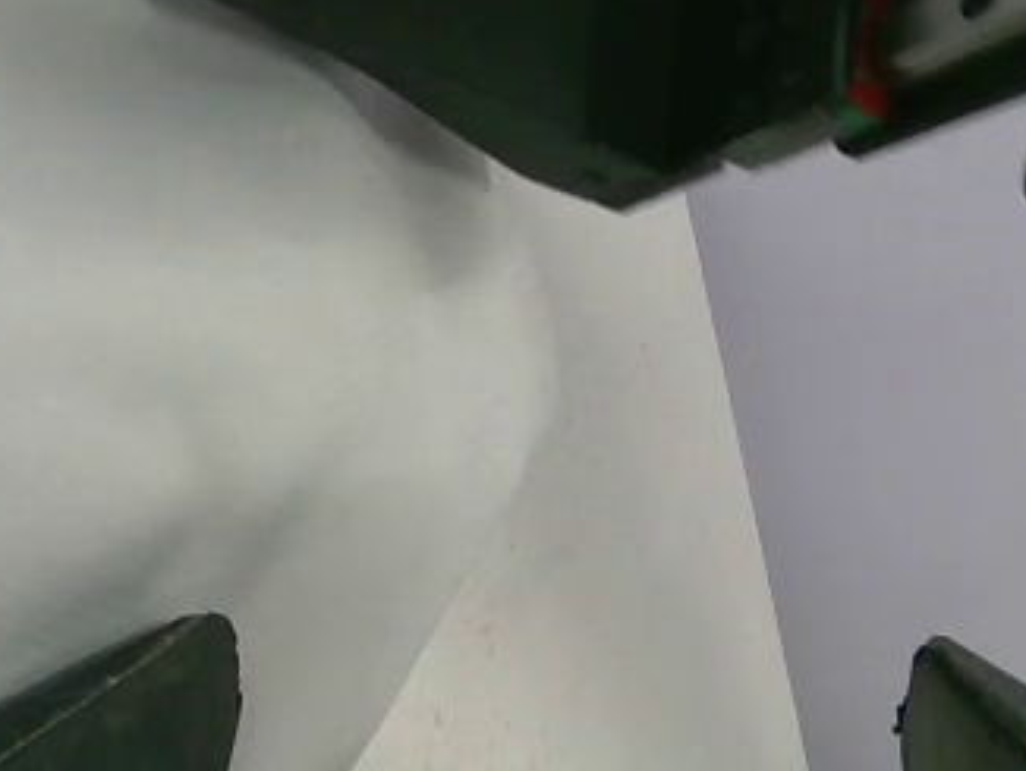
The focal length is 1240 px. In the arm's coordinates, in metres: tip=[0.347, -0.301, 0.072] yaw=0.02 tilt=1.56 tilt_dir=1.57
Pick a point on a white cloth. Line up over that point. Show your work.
White cloth: at (48, 319)
Going straight down, the gripper lands at: (142, 721)
Gap right in the picture ~ -0.039 m
Gap up in the picture ~ 0.037 m
Picture right, in the arm's axes = (cos(yaw), sin(yaw)) = (cos(0.02), sin(0.02)) = (1.000, 0.020)
Picture up, in the arm's axes = (-sin(yaw), cos(yaw)) = (-0.020, 1.000)
Move = gap right * picture right + gap up * picture up = -0.039 * (1.000, 0.020) + 0.037 * (-0.020, 1.000) = (-0.040, 0.036) m
Goal = tip + move = (0.347, -0.301) + (-0.040, 0.036) = (0.307, -0.265) m
Length of the move = sqrt((-0.040)**2 + 0.036**2) = 0.054 m
Lined up already (within 0.02 m)? 0.054 >= 0.02, so no
